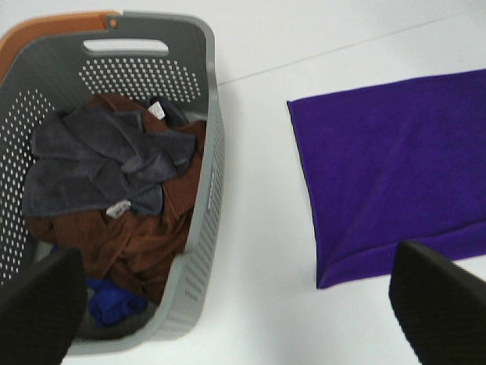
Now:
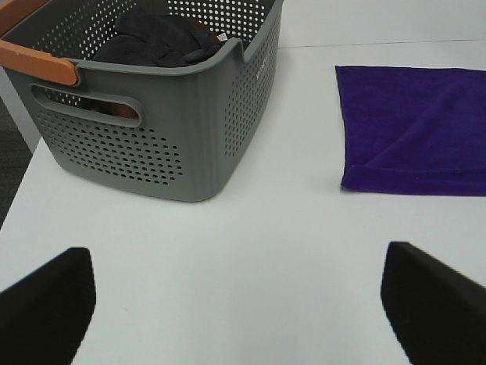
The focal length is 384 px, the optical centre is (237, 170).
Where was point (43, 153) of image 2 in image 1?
hidden
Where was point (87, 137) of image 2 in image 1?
hidden
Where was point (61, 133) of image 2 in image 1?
hidden
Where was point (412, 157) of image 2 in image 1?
[381, 227]
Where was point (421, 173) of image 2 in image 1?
[392, 250]
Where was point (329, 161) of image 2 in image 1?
[301, 250]
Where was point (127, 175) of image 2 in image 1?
hidden
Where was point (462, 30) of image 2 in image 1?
[419, 8]
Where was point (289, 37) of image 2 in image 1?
[230, 65]
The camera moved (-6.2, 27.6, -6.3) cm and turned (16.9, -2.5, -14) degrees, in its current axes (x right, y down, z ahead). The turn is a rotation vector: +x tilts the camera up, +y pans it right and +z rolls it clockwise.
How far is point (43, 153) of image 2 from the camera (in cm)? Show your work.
Match in image 1: hidden, so can't triangulate
Estimated depth: about 51.6 cm
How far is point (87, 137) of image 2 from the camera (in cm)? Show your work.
Match in image 1: hidden, so can't triangulate
Estimated depth: about 41.3 cm
